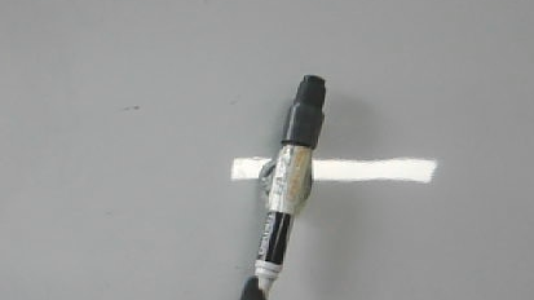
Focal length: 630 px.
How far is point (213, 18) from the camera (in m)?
0.369
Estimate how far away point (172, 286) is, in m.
0.364
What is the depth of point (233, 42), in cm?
36.9
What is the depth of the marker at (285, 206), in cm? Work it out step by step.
Physical size ~ 12.1 cm
Opposite edges: (268, 291), (312, 75)
Apparent size = sqrt((312 - 268)**2 + (291 - 75)**2) = 220 px
Depth = focal length * physical size / apparent size = 630 * 12.1 / 220 = 34.6 cm
